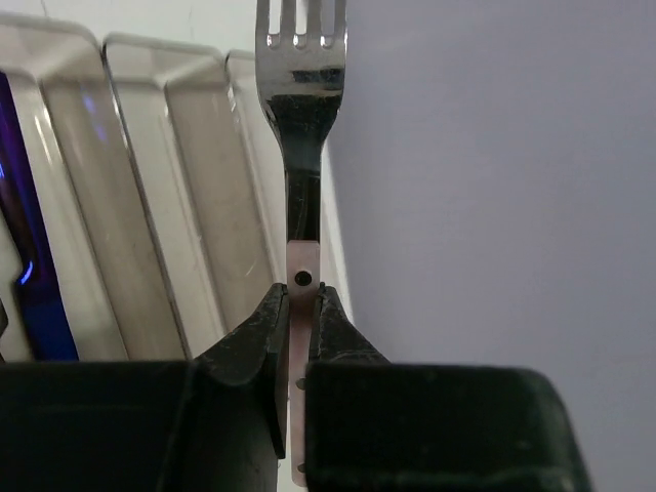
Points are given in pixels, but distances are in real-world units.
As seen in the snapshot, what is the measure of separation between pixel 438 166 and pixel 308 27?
0.36 metres

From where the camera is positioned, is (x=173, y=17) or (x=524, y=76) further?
(x=524, y=76)

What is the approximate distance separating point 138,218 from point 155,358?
0.299 ft

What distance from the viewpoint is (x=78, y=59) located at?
211mm

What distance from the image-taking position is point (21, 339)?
198mm

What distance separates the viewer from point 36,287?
8.04 inches

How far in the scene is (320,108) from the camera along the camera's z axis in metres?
0.12

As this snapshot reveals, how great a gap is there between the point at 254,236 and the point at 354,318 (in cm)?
25.6

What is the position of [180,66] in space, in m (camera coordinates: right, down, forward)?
(-0.085, -0.112, 0.243)

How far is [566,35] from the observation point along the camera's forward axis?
367 mm

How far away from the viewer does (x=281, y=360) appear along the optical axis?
0.292 feet

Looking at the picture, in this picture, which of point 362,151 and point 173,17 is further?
point 362,151

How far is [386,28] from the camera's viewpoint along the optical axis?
443mm

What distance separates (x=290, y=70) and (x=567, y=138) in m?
0.37

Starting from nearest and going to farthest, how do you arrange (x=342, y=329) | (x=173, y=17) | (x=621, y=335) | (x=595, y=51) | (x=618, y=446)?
1. (x=342, y=329)
2. (x=173, y=17)
3. (x=595, y=51)
4. (x=621, y=335)
5. (x=618, y=446)

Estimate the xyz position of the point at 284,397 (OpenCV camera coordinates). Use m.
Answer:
(-0.009, 0.035, 0.097)

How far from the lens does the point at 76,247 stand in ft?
0.73
